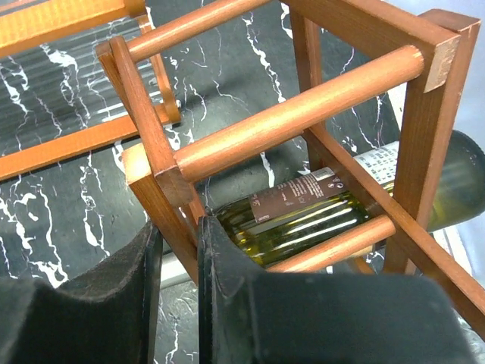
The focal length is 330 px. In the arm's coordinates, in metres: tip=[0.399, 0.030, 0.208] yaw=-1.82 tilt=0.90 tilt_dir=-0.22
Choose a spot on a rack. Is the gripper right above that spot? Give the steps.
Rack: pixel (419, 47)
Spot straight below the gripper: (182, 224)
Error right in the picture ≈ 0.086 m
Error up in the picture ≈ 0.063 m
Picture right, in the arm's axes = (cos(yaw), sin(yaw)) = (cos(-1.82), sin(-1.82)) = (-0.247, -0.969)
Picture up, in the arm's axes = (-sin(yaw), cos(yaw)) = (0.969, -0.247)
Move = error right · picture right + error up · picture up = 0.086 · (-0.247, -0.969) + 0.063 · (0.969, -0.247) = (0.040, -0.099) m
New position = tip + move = (0.399, 0.030) + (0.040, -0.099) = (0.439, -0.069) m
Length of the move = √(0.040² + (-0.099)²) = 0.107 m
Lined up (within 0.02 m)? 0.107 ≥ 0.02, so no
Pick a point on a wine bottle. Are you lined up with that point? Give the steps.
Wine bottle: pixel (296, 214)
Spot straight below the gripper: (182, 224)
Error right in the picture ≈ 0.068 m
Error up in the picture ≈ 0.000 m
Picture right, in the arm's axes = (cos(yaw), sin(yaw)) = (cos(-1.82), sin(-1.82)) = (-0.247, -0.969)
Picture up, in the arm's axes = (-sin(yaw), cos(yaw)) = (0.969, -0.247)
Move = error right · picture right + error up · picture up = 0.068 · (-0.247, -0.969) + 0.000 · (0.969, -0.247) = (-0.017, -0.066) m
New position = tip + move = (0.399, 0.030) + (-0.017, -0.066) = (0.382, -0.036) m
Length of the move = √((-0.017)² + (-0.066)²) = 0.068 m
Lined up (within 0.02 m)? 0.068 ≥ 0.02, so no
